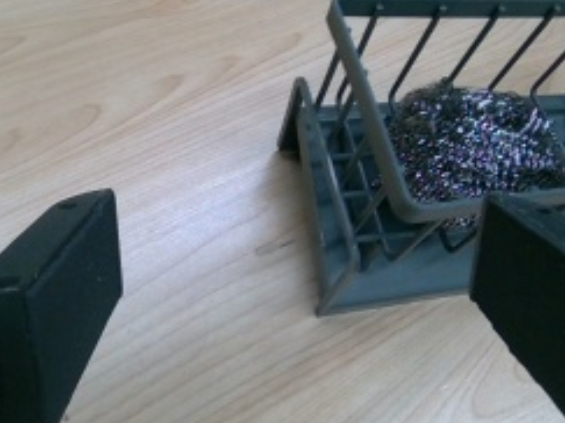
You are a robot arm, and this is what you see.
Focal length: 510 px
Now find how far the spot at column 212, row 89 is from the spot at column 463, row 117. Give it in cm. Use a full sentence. From the spot at column 463, row 117 to the spot at column 212, row 89 it is 13.6 cm.
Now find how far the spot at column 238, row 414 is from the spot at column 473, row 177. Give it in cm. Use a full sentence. From the spot at column 473, row 177 to the spot at column 238, row 414 it is 13.6 cm.
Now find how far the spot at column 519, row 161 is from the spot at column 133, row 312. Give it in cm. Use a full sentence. From the spot at column 133, row 312 to the spot at column 519, row 161 it is 17.5 cm.
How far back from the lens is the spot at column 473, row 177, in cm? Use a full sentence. From where the picture was taken, the spot at column 473, row 177 is about 21.0 cm away.
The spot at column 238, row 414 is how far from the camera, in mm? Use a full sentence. The depth of the spot at column 238, row 414 is 209 mm.
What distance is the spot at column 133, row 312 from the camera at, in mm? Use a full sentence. Looking through the camera, the spot at column 133, row 312 is about 218 mm away.
